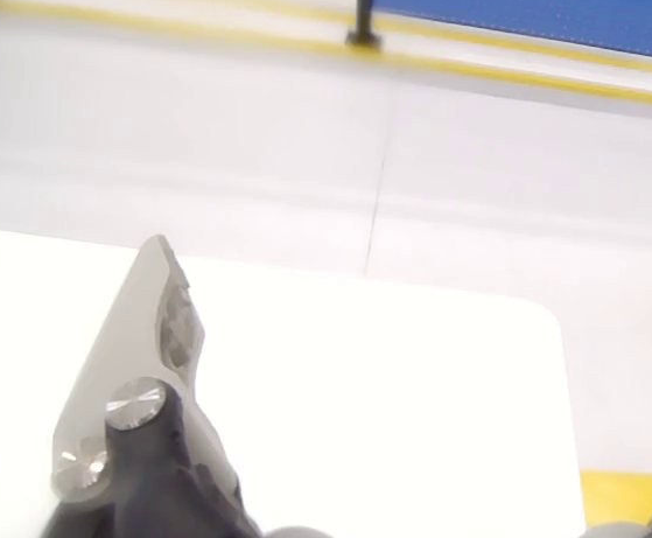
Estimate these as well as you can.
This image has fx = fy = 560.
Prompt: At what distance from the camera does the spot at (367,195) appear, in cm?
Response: 150.1 cm

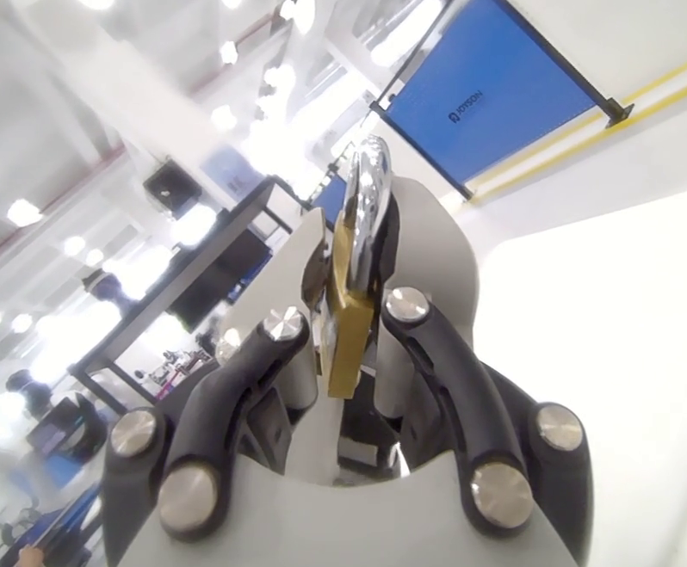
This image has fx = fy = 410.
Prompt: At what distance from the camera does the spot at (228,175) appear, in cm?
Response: 319.3 cm

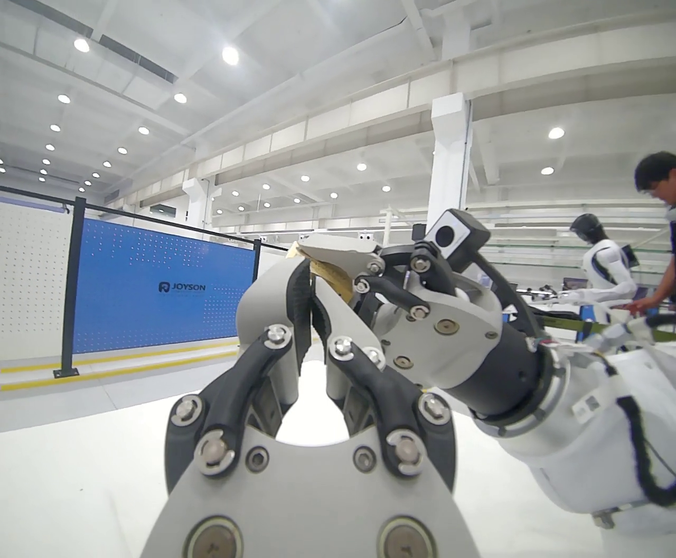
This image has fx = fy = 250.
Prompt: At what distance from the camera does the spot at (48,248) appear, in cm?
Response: 141.6 cm

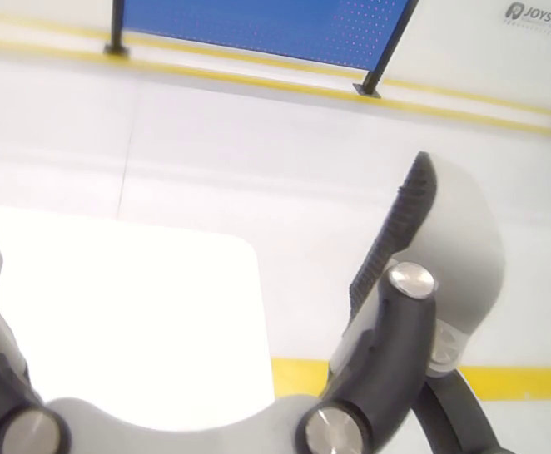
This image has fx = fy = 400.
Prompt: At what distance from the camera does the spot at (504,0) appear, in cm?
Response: 208.7 cm

